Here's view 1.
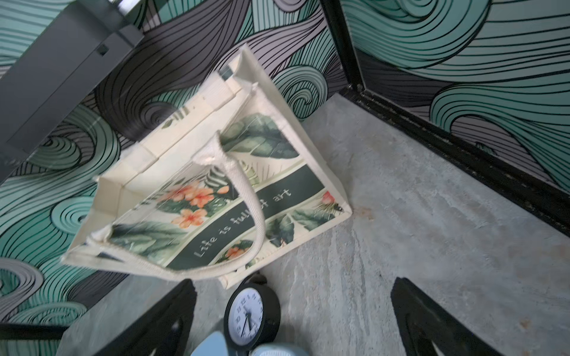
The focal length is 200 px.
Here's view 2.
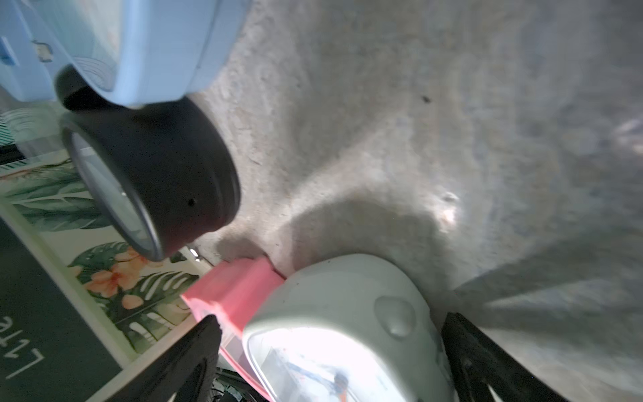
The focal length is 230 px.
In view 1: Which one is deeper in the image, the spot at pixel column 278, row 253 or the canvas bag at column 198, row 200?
the spot at pixel column 278, row 253
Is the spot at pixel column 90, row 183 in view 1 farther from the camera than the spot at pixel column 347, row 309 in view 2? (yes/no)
yes
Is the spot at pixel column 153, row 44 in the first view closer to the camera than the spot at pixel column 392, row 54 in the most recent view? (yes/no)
no
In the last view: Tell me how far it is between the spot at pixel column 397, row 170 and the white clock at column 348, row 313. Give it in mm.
about 51 mm
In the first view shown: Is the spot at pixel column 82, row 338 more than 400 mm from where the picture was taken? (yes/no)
yes
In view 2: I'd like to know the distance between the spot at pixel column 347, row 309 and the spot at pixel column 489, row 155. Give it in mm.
about 65 mm
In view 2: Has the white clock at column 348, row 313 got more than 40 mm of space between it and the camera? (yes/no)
yes
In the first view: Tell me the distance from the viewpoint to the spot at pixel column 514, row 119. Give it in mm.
about 251 mm
